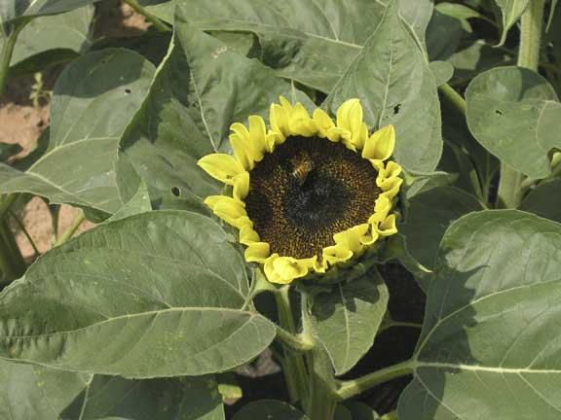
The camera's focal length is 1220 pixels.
- Grasp planning: width of the dark flower center?
- Looks like 2.8 in.
- Please work out how wide the yellow petal at pixel [352, 120] is.
- About 0.5 in, judging by the image.
- So how far away from us is the dark flower center in this picture?
- Estimated at 25.9 in.
- What's the distance to the yellow petal at pixel [352, 120] from the camera position?
- I'd estimate 25.7 in.
